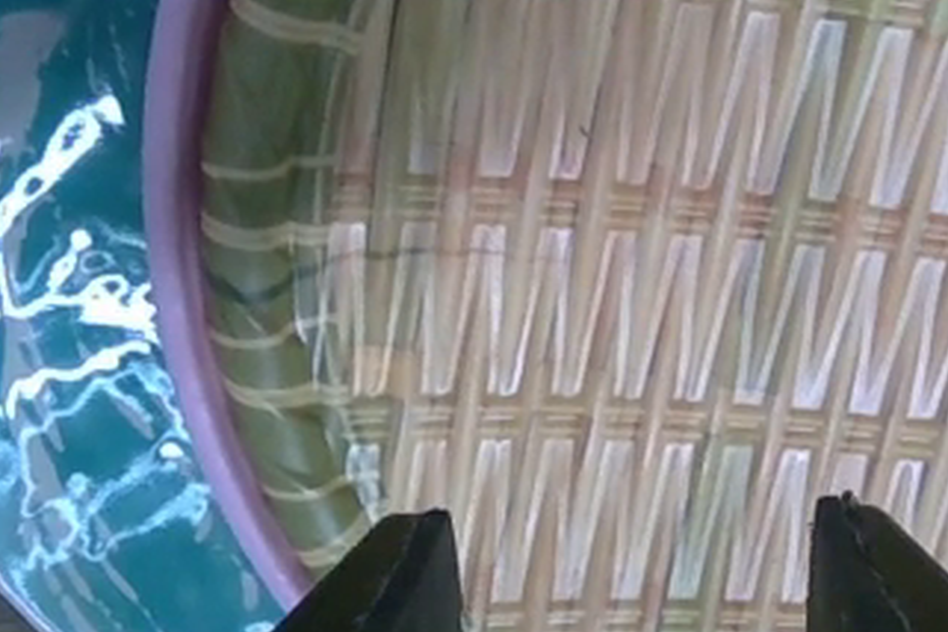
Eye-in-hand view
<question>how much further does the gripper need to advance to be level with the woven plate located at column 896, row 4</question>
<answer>1.8 inches</answer>
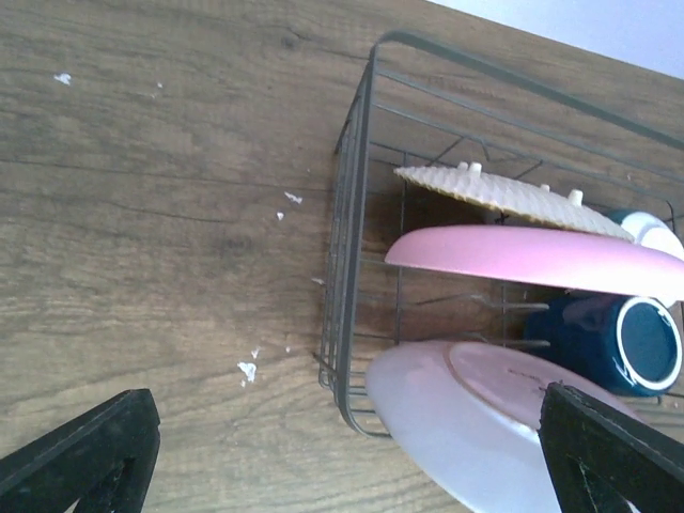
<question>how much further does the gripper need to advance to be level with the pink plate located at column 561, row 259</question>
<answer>4.4 inches</answer>
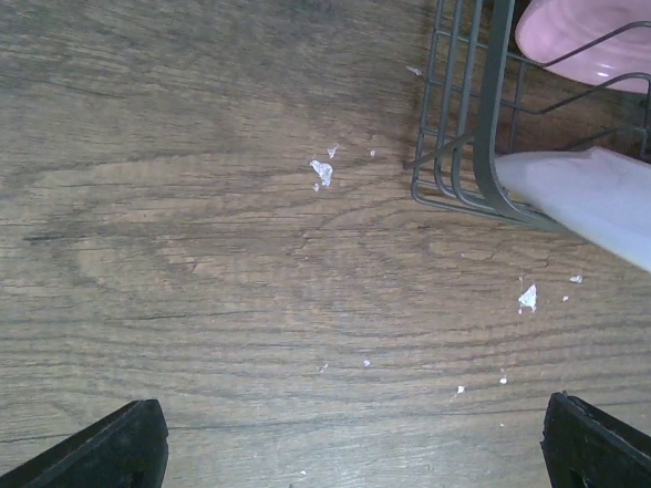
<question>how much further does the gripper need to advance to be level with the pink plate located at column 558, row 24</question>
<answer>7.6 inches</answer>
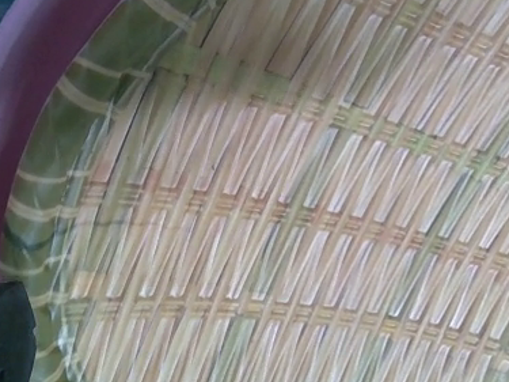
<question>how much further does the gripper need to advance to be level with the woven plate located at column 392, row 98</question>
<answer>1.6 inches</answer>
